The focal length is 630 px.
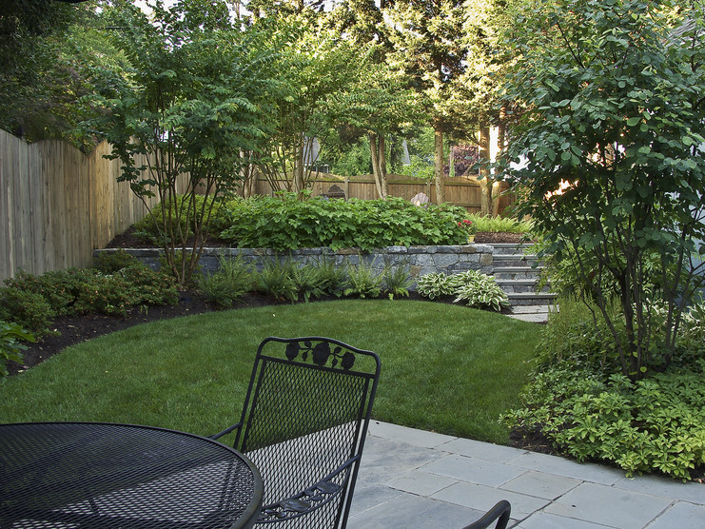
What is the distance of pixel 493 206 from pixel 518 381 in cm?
1453

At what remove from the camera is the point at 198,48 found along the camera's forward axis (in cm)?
700

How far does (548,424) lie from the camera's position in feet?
11.2

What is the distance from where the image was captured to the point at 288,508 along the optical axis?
5.41 feet

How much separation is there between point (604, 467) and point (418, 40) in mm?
15203

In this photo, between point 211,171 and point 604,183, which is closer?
point 604,183

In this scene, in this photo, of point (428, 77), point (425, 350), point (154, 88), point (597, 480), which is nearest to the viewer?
point (597, 480)

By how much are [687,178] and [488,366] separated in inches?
82.4

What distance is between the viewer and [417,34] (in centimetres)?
1663

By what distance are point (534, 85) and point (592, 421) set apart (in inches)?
78.3

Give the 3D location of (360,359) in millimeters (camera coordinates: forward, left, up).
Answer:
(5227, -67, -789)

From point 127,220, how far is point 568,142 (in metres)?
8.02

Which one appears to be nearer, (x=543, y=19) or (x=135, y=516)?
(x=135, y=516)

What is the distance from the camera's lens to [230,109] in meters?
6.67

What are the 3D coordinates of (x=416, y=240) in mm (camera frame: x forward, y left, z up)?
(9158, -940, 356)

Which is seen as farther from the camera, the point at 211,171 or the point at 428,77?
the point at 428,77

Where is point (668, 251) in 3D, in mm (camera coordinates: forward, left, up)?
(3375, -1746, 71)

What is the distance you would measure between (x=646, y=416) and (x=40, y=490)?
2.83m

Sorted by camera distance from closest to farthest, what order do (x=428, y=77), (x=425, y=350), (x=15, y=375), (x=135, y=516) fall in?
(x=135, y=516)
(x=15, y=375)
(x=425, y=350)
(x=428, y=77)

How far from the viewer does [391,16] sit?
1683 centimetres

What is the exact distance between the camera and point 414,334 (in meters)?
6.09

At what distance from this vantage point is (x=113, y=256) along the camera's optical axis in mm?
8078

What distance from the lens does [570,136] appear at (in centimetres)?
349
